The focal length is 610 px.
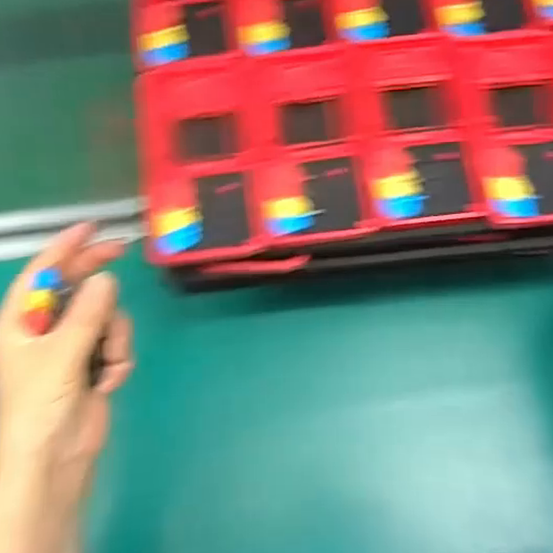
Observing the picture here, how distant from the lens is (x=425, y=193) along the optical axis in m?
0.348

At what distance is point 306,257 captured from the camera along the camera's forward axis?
36.7cm

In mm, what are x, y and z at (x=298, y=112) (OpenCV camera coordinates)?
(14, -100, 373)

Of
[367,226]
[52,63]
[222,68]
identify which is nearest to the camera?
[367,226]

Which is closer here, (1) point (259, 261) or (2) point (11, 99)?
(1) point (259, 261)

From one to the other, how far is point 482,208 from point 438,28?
124 mm

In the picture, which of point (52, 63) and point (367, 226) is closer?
point (367, 226)

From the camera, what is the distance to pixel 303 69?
1.236ft

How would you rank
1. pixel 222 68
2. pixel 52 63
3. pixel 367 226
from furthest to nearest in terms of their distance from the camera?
pixel 52 63, pixel 222 68, pixel 367 226

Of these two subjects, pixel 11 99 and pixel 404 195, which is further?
pixel 11 99

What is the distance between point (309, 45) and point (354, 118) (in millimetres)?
63

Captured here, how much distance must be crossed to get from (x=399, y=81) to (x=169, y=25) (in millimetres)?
154

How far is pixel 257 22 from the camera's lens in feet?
1.307

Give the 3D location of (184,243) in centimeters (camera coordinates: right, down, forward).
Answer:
(-5.2, -1.9, 35.2)

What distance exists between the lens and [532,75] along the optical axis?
0.369 meters

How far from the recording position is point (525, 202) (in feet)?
1.121

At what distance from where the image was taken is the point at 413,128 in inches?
14.18

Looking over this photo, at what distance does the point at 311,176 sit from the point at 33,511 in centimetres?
24.8

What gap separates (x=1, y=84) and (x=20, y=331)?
1508mm

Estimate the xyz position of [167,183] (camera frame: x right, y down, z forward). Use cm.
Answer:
(-6.3, -5.5, 36.5)

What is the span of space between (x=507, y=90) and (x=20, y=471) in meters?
0.362

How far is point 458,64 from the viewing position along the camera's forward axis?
1.212 feet

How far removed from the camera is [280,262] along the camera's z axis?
1.200ft
